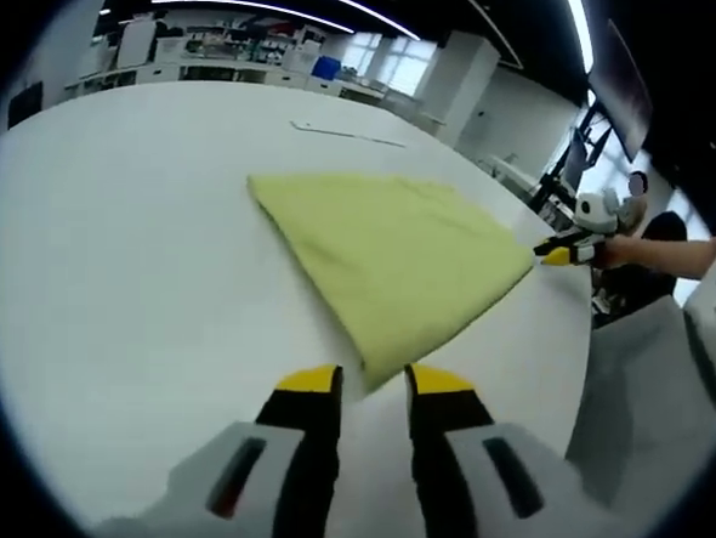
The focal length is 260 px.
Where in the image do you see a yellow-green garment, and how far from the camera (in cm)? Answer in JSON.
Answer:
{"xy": [396, 261], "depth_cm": 21.9}

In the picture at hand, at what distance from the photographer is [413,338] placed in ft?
0.541

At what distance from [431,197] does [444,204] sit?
2.4 cm

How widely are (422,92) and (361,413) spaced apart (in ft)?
17.049

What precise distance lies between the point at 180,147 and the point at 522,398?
17.53 inches

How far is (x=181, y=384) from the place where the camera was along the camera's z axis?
9.2cm

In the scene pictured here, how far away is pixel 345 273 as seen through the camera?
7.32 inches

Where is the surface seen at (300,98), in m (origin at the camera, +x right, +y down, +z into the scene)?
(-0.190, -0.533, 0.666)

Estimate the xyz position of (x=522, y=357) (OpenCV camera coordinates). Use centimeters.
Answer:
(14.6, 8.2, 18.5)

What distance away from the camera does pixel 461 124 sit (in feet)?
13.003

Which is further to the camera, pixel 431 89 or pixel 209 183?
pixel 431 89

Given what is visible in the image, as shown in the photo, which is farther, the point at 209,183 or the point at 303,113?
the point at 303,113

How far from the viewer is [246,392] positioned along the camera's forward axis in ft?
0.345

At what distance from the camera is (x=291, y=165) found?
0.952 ft

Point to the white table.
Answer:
(129, 243)

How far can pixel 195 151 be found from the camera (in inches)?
9.60

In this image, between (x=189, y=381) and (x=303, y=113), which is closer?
(x=189, y=381)

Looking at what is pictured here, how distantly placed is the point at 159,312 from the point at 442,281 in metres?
0.220

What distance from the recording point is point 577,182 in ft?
2.566
